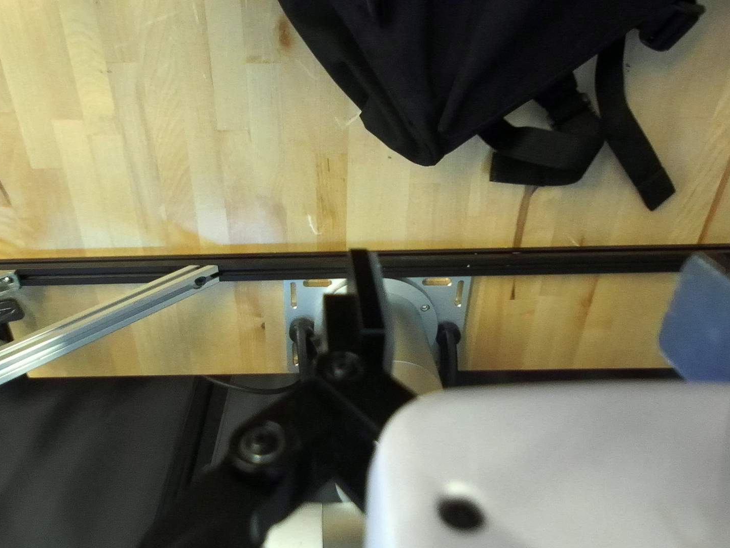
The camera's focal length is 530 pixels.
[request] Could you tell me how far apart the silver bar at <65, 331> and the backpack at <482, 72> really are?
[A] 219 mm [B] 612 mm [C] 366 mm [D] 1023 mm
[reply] C
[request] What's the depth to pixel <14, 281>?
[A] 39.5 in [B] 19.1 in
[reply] B
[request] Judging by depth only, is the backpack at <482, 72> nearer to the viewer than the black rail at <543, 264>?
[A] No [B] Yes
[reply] B
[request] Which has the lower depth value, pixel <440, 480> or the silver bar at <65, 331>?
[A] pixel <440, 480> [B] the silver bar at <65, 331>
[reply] A
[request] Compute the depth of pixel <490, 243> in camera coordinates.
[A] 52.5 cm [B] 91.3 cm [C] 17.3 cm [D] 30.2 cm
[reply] A
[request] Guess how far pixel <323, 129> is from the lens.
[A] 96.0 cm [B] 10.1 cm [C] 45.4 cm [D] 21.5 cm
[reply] C
